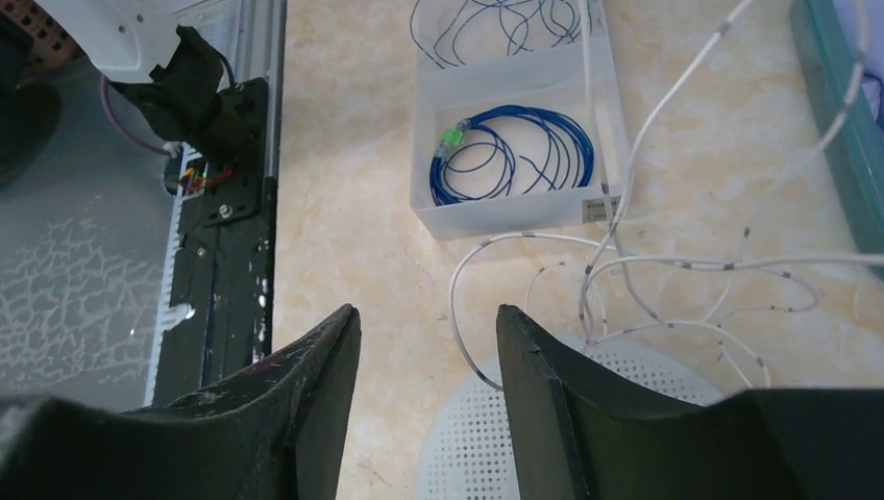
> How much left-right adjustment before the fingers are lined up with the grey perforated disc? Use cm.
2.0 right
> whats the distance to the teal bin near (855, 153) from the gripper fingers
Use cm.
29.5
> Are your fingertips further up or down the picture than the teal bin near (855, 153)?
down
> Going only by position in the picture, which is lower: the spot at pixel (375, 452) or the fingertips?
the spot at pixel (375, 452)
